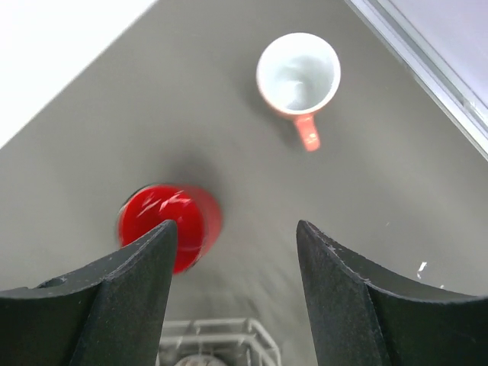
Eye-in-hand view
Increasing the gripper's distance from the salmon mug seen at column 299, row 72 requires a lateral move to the left.
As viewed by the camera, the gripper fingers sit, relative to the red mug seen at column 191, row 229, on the right.
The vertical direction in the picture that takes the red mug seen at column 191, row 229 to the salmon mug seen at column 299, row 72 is up.
